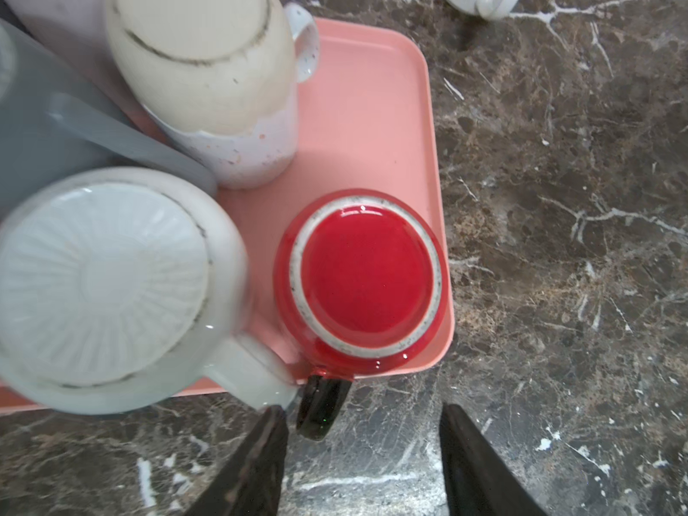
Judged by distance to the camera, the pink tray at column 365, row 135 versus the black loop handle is farther.
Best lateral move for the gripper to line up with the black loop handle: left.
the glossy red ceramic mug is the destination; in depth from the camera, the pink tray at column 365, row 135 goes closer
